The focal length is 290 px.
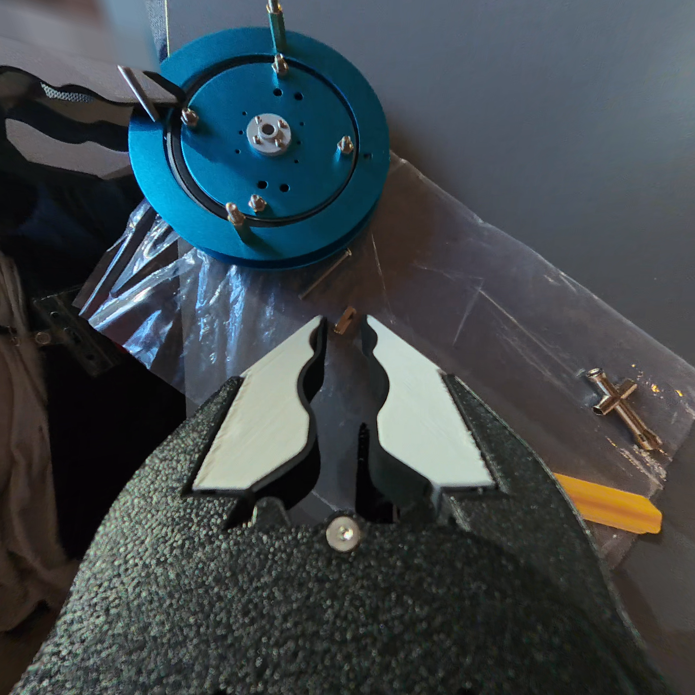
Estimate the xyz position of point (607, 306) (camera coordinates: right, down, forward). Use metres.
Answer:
(0.147, -0.023, 0.165)

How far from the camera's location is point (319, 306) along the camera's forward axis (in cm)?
15.8

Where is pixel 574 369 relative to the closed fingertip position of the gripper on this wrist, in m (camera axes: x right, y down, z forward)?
(0.125, 0.027, 0.008)

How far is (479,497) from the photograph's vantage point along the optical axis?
2.41 inches

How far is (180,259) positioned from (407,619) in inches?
6.87

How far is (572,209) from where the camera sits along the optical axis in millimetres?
171

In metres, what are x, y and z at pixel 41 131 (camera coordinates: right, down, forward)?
(-0.153, -0.108, 0.146)

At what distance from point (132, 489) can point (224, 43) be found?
190 millimetres

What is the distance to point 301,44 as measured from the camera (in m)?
0.139

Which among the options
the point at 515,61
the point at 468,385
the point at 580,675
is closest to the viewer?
the point at 580,675

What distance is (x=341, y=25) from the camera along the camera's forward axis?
6.97 inches

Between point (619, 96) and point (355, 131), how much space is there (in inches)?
6.95

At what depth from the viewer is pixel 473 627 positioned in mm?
41

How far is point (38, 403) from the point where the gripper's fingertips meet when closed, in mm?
268

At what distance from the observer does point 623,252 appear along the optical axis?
169mm

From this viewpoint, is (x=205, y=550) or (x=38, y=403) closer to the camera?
(x=205, y=550)

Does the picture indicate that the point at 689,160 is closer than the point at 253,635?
No

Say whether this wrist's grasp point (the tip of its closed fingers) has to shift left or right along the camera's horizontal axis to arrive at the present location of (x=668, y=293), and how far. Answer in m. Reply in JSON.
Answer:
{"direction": "right", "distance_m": 0.185}

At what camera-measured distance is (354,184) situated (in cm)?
13.6

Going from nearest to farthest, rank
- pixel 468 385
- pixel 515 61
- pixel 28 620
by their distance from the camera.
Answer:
pixel 468 385 → pixel 515 61 → pixel 28 620

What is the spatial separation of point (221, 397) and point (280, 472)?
0.033 m

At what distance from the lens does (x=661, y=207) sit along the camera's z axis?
17.3 centimetres

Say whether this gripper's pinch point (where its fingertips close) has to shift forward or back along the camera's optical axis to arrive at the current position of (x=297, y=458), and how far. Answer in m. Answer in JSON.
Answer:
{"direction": "back", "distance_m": 0.083}

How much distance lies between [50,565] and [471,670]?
0.338 meters

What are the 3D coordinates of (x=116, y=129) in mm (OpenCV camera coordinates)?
(-123, -116, 155)
